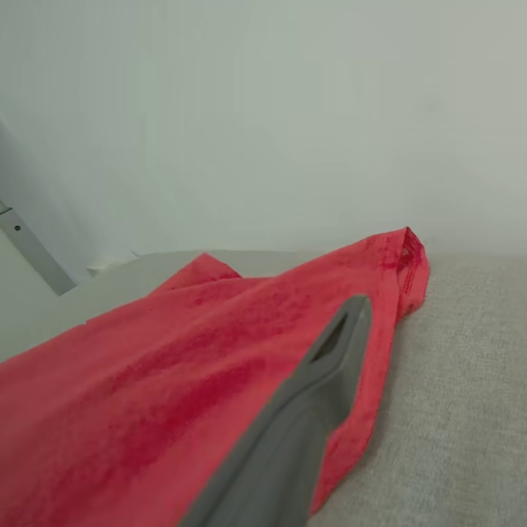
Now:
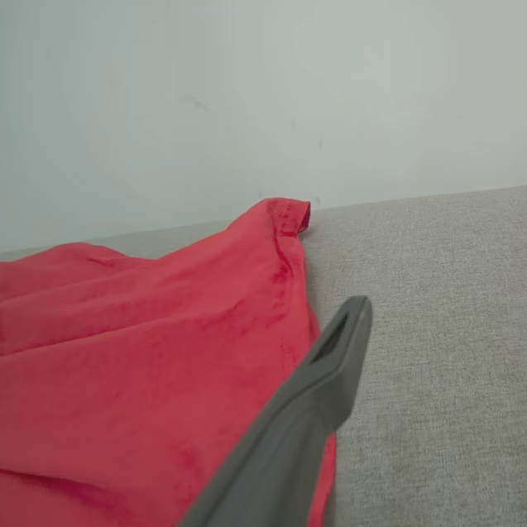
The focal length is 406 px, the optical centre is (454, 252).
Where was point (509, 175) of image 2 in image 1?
out of view
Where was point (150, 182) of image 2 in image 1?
[372, 174]
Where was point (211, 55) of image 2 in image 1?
[452, 45]
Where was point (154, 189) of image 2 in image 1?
[374, 182]
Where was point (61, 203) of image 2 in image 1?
[296, 184]
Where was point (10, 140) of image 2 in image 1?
[261, 123]
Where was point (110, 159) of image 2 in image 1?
[340, 148]
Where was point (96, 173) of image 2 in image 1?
[327, 160]
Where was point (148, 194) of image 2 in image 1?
[369, 185]
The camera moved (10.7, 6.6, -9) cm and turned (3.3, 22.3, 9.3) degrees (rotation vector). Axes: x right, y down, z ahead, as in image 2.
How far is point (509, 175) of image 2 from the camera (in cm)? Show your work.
Match in image 1: out of view, so can't triangulate
Depth ≈ 69.3 cm
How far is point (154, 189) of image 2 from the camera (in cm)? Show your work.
Match in image 1: (374, 182)
Lens distortion: too large to triangulate
Depth ≈ 64.2 cm
